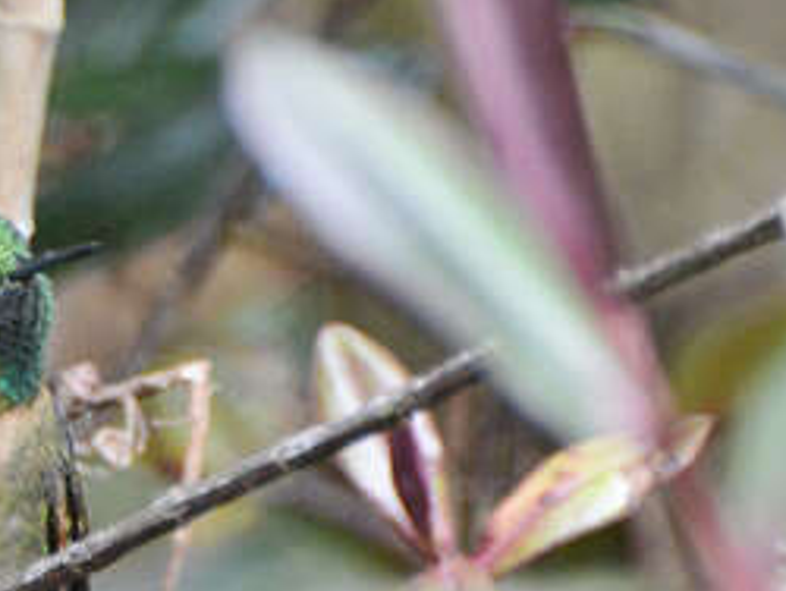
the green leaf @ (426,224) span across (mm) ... 16
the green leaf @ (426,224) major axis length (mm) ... 55
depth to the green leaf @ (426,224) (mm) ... 331
